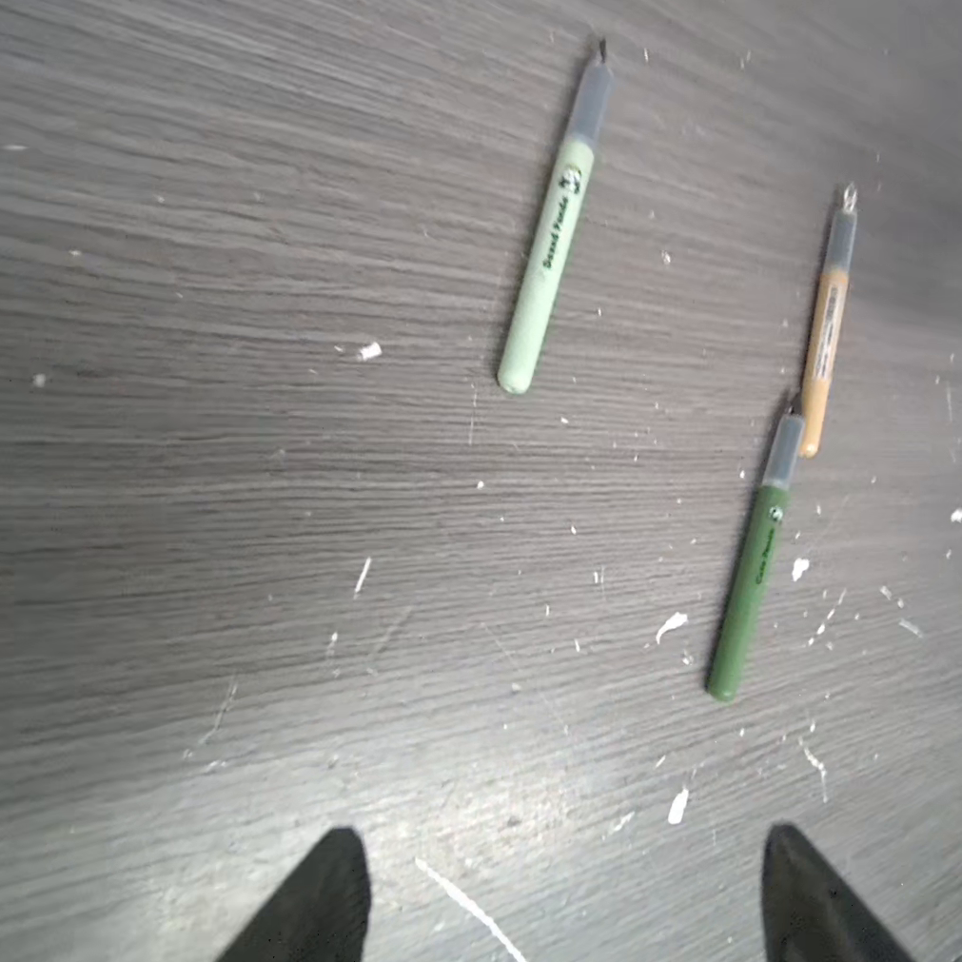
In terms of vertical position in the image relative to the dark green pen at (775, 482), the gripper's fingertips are further down.
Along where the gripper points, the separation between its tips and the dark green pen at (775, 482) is 16.7 centimeters.
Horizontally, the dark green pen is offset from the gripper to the right.
